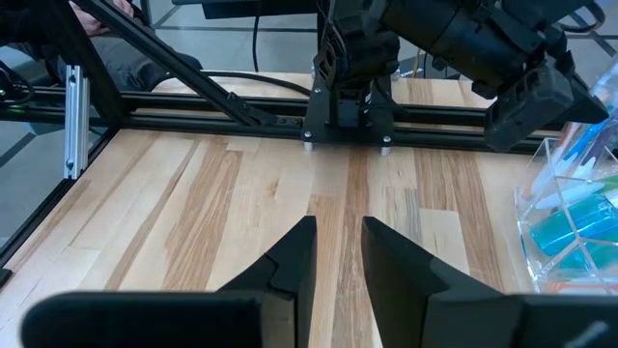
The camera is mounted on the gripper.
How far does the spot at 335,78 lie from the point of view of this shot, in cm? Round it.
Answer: 37 cm
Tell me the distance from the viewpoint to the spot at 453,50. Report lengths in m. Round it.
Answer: 0.25 m
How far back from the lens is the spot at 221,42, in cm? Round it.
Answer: 253 cm
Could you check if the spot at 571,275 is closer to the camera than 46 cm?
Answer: Yes
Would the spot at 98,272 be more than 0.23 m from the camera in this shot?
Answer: Yes
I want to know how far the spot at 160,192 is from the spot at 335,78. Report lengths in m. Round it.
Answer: 0.26 m
